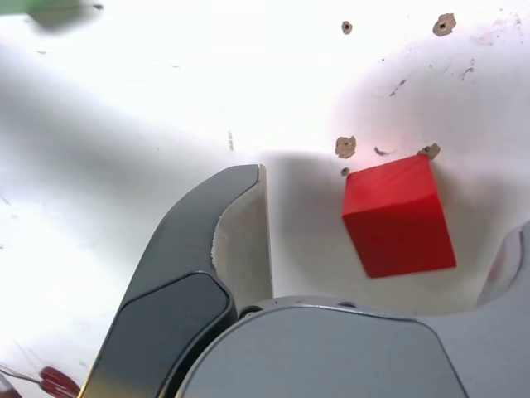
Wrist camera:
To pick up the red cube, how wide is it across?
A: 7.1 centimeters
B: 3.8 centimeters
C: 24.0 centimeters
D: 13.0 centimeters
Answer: B: 3.8 centimeters
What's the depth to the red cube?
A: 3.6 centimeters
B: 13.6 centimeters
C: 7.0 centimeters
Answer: B: 13.6 centimeters
